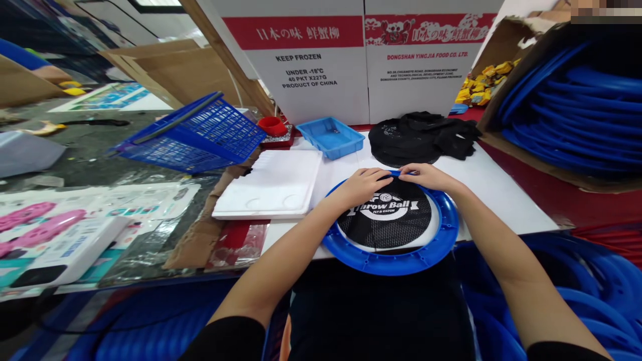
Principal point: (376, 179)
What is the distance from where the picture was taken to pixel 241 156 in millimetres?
367

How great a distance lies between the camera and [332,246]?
0.303m

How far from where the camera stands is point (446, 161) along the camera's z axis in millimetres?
488

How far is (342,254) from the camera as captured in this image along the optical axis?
295 millimetres

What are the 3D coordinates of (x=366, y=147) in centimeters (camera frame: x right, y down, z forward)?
(-3.2, -13.7, 52.5)

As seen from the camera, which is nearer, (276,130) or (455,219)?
(455,219)

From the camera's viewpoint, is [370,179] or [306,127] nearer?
[370,179]

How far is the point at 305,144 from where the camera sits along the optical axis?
0.527m

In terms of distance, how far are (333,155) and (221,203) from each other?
0.283 meters

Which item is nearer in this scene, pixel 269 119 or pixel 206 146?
pixel 206 146

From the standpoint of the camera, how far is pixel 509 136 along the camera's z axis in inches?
20.94

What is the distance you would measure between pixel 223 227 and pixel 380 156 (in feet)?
1.425

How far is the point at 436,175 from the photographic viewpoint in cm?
34.7

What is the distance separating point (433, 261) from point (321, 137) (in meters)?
0.563

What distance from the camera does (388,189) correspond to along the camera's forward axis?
40.9 cm

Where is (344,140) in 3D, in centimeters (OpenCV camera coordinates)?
(-10.6, -16.8, 52.9)

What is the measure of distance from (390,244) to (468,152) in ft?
1.420

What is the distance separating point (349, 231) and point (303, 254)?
0.097 meters

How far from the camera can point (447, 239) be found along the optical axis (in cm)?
31.7

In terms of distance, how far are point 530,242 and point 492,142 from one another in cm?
50.6

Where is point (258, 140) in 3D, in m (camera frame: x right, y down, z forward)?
(-0.298, -0.129, 0.409)
